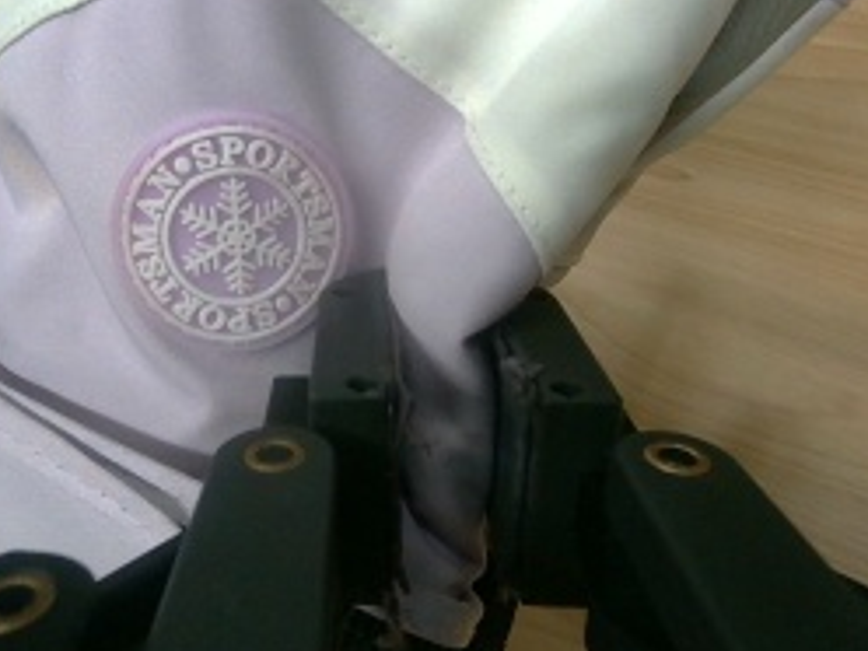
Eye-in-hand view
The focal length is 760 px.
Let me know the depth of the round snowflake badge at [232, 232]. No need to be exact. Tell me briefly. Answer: Looks like 4 inches.
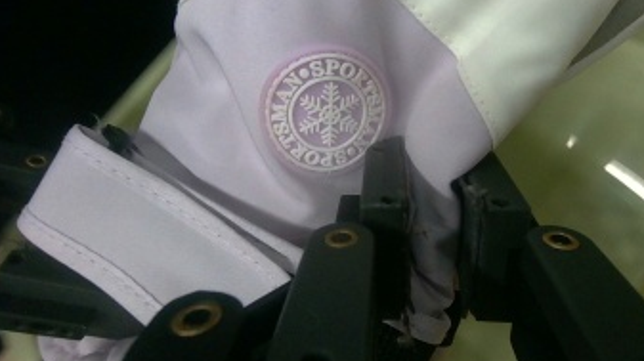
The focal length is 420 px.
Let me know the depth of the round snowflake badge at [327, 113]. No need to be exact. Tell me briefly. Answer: Looks like 4 inches.
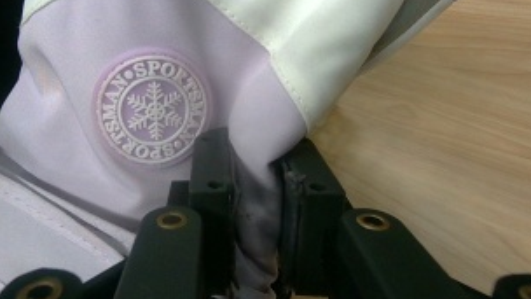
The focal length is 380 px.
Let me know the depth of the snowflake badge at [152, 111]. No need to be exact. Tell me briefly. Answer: Looks like 4 inches.
